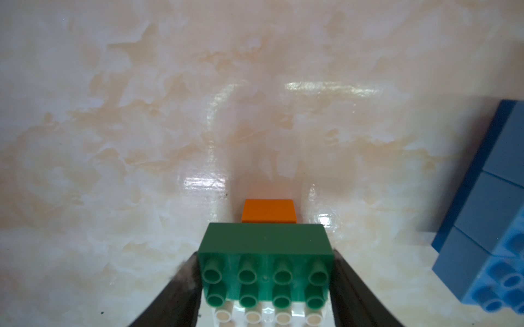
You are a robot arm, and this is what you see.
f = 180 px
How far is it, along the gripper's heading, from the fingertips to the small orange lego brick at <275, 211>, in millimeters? 24mm
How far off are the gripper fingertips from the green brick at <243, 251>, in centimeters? 2.1cm
